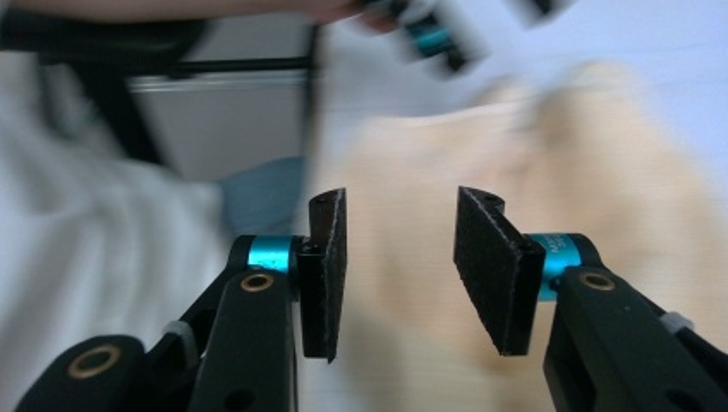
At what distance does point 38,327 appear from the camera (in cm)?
22.2

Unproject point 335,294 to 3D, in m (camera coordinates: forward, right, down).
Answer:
(0.083, -0.006, 0.020)

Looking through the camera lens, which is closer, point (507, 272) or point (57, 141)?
point (507, 272)

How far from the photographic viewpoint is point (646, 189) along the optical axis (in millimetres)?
269

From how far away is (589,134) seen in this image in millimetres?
293

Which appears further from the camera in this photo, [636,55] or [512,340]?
[636,55]

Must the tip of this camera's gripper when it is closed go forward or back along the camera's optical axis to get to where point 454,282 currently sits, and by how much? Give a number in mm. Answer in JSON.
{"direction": "forward", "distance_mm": 131}

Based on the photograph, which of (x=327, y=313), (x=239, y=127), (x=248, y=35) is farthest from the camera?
(x=248, y=35)

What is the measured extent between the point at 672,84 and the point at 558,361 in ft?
1.308

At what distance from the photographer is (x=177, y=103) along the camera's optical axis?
130.3 centimetres

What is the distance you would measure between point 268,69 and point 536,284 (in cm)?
141.4

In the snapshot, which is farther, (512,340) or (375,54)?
(375,54)

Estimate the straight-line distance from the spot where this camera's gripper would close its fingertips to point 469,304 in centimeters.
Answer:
14.5

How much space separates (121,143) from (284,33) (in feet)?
3.989

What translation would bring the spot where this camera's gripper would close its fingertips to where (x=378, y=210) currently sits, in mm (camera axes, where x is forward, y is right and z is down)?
(166, 2, -3)

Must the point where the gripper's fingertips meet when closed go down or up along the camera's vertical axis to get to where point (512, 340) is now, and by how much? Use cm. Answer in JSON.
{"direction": "down", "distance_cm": 2.2}

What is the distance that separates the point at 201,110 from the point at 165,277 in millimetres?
1132

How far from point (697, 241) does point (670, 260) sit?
0.090 ft

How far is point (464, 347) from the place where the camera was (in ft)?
0.718

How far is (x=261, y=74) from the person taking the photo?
53.48 inches

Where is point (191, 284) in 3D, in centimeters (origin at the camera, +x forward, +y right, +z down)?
(29.3, -13.5, 6.2)

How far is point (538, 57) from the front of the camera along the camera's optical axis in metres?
0.379

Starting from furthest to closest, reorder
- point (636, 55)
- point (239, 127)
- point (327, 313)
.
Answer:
point (239, 127) → point (636, 55) → point (327, 313)

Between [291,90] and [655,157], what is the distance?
1.187 m

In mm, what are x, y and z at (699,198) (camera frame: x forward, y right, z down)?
(265, 241, -5)

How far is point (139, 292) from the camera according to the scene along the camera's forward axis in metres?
0.263

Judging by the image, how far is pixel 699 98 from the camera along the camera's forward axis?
1.093ft
